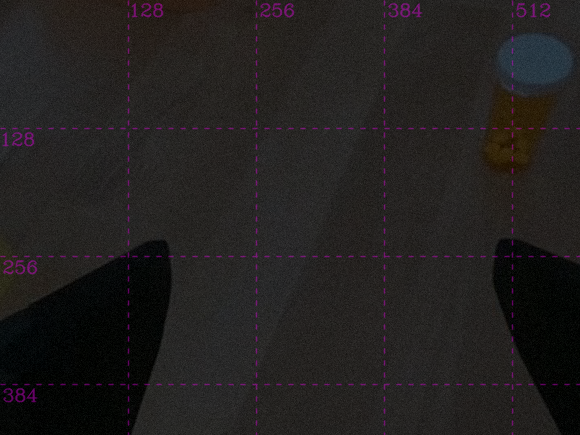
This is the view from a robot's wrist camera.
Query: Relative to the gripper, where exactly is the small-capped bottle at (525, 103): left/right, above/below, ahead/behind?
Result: Right by 8.0 cm, up by 1.3 cm, forward by 10.2 cm.
